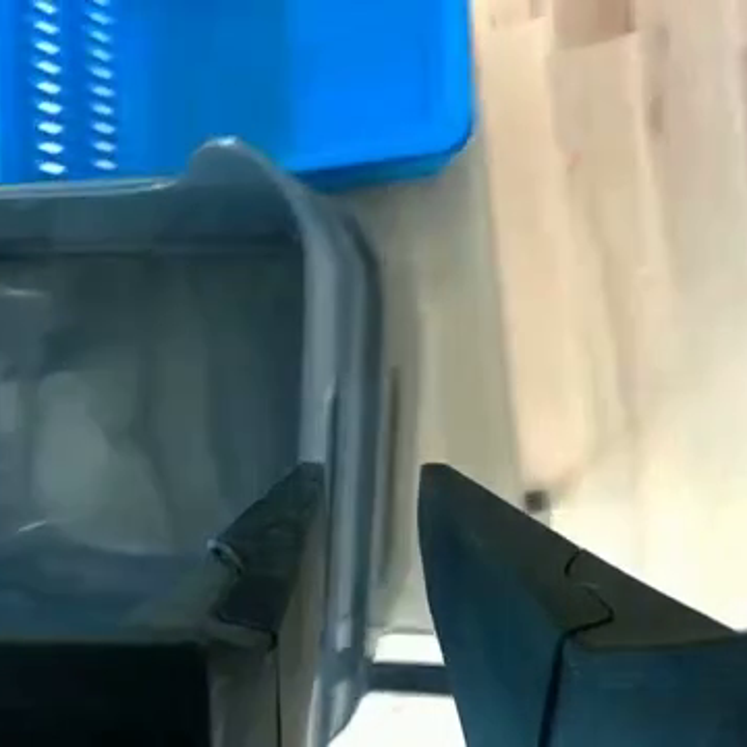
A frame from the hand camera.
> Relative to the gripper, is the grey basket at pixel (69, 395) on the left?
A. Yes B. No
A.
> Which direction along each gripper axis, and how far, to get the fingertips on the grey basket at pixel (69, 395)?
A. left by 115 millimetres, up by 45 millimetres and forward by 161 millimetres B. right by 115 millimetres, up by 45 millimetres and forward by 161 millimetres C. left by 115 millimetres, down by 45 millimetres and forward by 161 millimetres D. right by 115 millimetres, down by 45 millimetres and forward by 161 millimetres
C.
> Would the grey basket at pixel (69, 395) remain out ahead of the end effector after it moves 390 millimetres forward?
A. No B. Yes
A.
